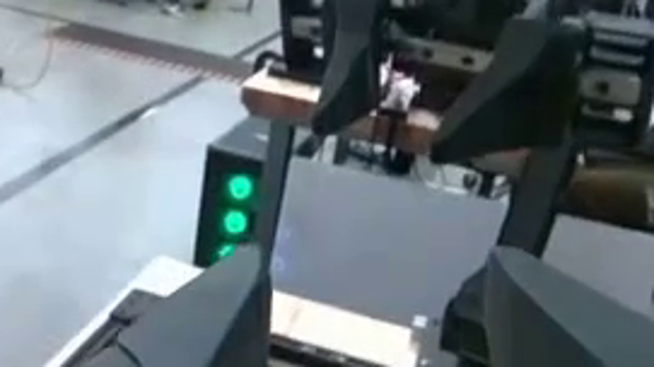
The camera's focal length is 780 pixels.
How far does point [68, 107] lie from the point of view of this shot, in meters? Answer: around 3.85 m
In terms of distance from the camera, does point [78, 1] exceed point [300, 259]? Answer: yes
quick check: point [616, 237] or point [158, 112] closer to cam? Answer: point [616, 237]
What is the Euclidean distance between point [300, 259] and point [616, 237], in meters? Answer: around 0.69 m
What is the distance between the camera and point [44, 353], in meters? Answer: around 2.13 m
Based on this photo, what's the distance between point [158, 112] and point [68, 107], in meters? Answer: around 0.44 m
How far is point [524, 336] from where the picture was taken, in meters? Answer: around 0.09 m
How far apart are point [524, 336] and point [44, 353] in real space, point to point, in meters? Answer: around 2.24 m
